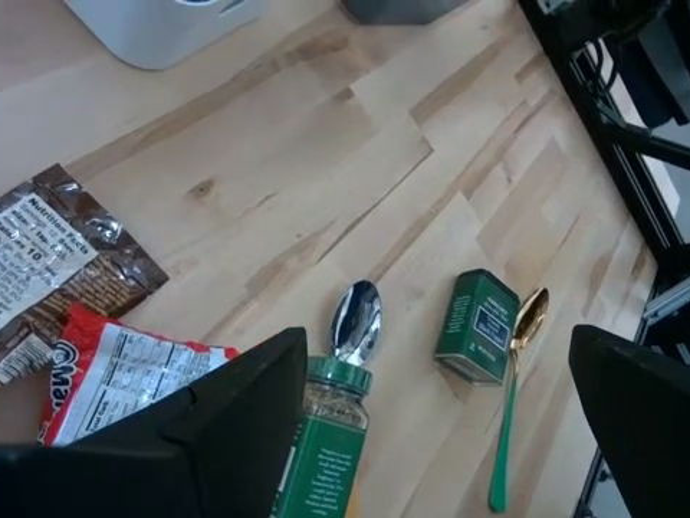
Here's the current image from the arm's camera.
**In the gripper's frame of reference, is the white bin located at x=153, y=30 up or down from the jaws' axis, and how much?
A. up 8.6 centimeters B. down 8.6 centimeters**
A.

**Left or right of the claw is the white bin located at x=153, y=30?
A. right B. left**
B.

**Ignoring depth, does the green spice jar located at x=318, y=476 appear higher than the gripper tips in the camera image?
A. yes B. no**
B.

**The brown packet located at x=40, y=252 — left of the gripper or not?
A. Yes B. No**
A.

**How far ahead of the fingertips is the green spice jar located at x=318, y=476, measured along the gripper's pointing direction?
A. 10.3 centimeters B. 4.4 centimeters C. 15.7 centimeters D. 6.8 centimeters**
A.

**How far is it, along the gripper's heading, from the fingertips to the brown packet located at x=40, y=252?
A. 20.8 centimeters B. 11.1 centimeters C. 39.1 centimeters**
B.

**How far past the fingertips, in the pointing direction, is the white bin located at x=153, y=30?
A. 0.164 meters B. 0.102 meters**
A.

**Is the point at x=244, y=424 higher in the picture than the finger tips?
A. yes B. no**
B.

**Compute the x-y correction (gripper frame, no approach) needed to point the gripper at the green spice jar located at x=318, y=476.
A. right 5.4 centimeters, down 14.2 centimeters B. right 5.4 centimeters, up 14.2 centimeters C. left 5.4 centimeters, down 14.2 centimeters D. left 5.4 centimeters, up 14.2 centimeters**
C.

